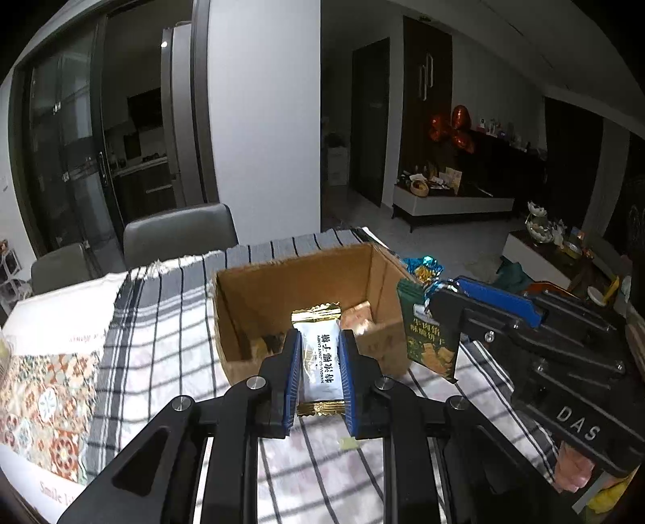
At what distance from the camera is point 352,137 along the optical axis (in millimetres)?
3136

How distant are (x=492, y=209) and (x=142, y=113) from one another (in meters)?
4.81

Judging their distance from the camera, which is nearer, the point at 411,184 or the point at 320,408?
the point at 320,408

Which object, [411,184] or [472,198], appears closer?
[411,184]

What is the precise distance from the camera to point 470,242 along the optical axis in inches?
88.08

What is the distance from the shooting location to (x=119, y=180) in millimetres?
2309

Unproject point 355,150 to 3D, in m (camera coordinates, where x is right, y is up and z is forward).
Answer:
(0.502, 1.725, 3.143)

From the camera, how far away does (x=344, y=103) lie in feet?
9.64

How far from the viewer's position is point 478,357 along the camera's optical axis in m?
0.35

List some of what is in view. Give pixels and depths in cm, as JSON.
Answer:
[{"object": "white candy", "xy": [321, 354], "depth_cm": 11.6}, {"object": "checked desk", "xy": [161, 323], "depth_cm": 42.0}]

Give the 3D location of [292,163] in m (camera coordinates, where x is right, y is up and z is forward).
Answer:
(-0.152, 0.624, 1.293)

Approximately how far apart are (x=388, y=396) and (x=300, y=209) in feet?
4.86

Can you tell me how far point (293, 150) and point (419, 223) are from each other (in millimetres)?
1726

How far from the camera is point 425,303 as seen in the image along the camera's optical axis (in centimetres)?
12.6

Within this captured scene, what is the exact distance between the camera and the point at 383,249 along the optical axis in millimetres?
348

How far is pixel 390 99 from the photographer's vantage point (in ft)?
6.86

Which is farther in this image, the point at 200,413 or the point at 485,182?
the point at 485,182

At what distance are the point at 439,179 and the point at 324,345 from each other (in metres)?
2.66
